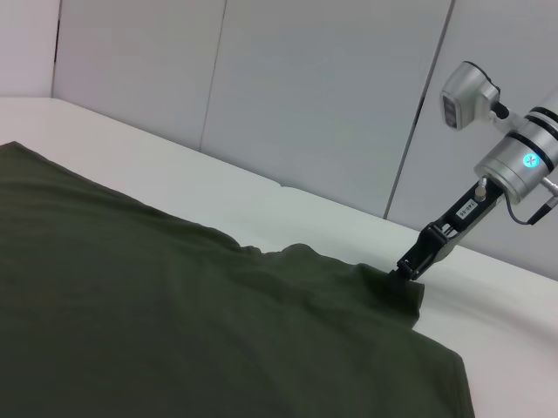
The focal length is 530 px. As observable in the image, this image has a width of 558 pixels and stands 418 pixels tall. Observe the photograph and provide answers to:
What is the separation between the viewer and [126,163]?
32.62 inches

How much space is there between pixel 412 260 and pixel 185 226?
10.39 inches

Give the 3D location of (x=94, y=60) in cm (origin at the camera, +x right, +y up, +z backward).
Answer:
(-35.3, 30.2, -106.0)

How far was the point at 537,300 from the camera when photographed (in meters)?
0.679

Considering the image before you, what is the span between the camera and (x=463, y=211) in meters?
0.544

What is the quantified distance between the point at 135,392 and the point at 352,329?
21.3 cm

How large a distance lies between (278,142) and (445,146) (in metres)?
0.279

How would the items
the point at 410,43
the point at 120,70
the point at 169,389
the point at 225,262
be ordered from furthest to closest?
the point at 120,70 > the point at 410,43 > the point at 225,262 > the point at 169,389

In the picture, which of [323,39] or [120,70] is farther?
[120,70]

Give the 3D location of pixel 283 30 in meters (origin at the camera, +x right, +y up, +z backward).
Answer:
(0.018, 0.302, -0.885)

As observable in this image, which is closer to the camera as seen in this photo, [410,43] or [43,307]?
[43,307]

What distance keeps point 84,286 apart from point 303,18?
1.945ft

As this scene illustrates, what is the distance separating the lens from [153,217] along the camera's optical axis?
64.6 cm

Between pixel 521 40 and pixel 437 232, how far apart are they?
36.3cm

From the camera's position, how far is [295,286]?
540mm

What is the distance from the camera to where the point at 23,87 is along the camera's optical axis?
1058mm

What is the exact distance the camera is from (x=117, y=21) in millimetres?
1019

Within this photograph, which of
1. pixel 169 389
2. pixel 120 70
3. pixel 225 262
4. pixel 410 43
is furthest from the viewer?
pixel 120 70

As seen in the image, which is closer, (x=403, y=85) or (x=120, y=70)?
(x=403, y=85)

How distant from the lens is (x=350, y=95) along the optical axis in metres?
0.859

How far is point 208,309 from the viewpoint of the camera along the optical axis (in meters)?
0.472

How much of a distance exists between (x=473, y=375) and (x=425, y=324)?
0.080 metres

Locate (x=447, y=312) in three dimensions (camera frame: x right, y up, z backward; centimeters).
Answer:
(19.1, -10.9, -58.3)
